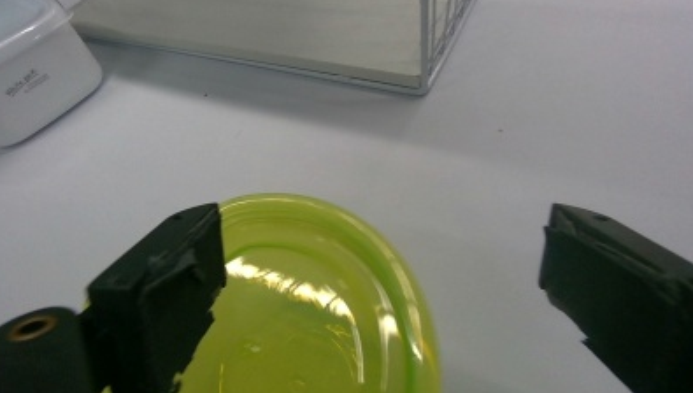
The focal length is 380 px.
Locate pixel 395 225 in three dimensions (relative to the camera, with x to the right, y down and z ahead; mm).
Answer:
(25, 15, 196)

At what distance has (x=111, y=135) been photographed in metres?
0.280

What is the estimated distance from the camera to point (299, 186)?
0.728 feet

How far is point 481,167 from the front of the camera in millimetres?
209

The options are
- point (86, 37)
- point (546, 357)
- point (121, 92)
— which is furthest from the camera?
point (86, 37)

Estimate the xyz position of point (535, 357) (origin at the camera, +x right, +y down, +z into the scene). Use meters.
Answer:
(0.076, 0.064, 0.150)

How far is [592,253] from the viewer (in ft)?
0.243

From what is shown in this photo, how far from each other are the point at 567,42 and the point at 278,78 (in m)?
0.205

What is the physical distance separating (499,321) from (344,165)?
0.385ft

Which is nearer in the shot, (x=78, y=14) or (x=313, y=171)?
(x=313, y=171)

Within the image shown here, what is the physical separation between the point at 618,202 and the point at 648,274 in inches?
5.66

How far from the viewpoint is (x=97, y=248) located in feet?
0.721

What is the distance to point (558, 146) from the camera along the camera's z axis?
0.685 ft

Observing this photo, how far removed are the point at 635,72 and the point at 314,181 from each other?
0.681 feet

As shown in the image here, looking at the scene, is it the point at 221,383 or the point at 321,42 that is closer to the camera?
the point at 221,383

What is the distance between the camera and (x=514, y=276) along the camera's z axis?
170 mm

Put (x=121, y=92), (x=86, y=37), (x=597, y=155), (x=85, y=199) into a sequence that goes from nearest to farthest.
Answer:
1. (x=597, y=155)
2. (x=85, y=199)
3. (x=121, y=92)
4. (x=86, y=37)

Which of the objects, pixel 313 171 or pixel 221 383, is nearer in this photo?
pixel 221 383

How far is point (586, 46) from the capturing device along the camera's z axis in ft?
0.829

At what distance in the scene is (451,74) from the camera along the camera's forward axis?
25.7 cm

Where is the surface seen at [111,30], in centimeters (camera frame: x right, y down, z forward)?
(-21.7, -15.3, 35.1)

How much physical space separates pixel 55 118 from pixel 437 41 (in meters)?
0.295

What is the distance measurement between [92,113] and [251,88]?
134mm
